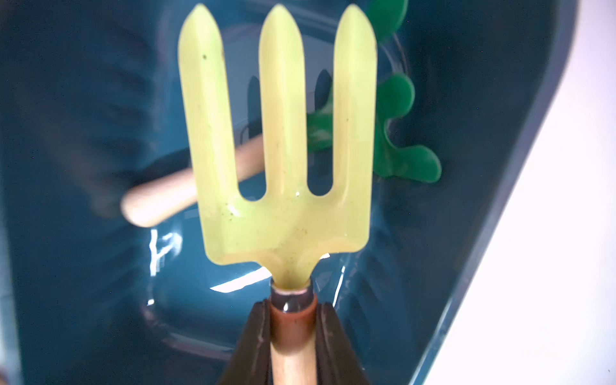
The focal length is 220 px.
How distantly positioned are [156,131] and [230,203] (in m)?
0.077

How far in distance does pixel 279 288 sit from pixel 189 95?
0.075 m

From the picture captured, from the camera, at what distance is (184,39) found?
7.4 centimetres

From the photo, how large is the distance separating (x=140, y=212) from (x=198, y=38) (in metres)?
0.092

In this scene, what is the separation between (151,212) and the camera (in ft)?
0.384

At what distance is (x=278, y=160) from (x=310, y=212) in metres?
0.023

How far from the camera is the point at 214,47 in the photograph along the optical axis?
3.03 inches

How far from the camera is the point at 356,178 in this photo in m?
0.086

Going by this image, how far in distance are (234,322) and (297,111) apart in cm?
16.7

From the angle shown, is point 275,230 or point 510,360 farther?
point 510,360

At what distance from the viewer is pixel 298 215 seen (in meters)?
0.085

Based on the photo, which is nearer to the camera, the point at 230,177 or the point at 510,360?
the point at 230,177

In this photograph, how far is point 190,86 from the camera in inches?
3.01

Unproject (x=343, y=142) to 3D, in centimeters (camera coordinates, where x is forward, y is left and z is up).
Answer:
(8.5, -1.3, 1.8)

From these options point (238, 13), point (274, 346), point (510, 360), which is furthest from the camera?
point (510, 360)

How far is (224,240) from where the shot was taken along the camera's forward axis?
0.265 ft

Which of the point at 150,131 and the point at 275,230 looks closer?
the point at 275,230

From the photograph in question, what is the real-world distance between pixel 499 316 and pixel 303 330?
20.4cm

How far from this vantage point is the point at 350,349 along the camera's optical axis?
6.5cm

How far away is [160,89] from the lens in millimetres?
112

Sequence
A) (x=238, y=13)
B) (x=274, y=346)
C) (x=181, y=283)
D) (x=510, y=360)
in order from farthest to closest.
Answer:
(x=510, y=360), (x=181, y=283), (x=238, y=13), (x=274, y=346)

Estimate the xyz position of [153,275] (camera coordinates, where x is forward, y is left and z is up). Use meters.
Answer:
(0.156, 0.116, -0.058)

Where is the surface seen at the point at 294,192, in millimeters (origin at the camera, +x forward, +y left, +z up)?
(85, 6, 0)
